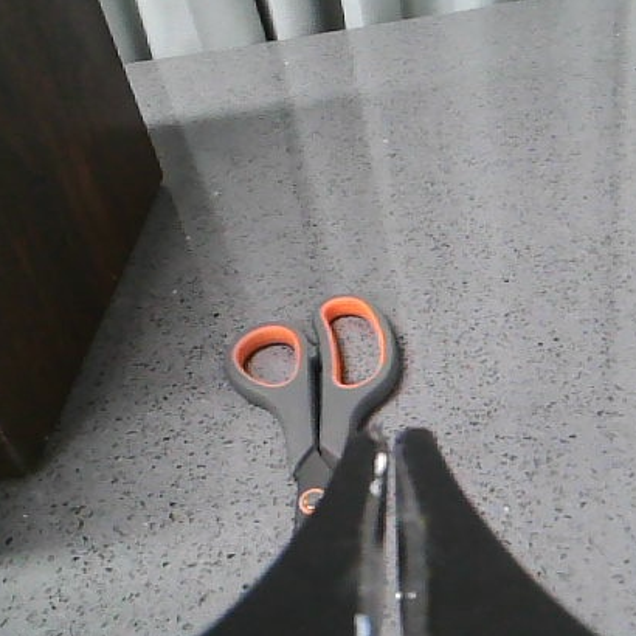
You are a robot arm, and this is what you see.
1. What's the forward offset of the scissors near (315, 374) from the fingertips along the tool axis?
20.0 cm
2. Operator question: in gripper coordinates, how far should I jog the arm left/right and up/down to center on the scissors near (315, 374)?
Left by 3.0 cm, down by 8.6 cm
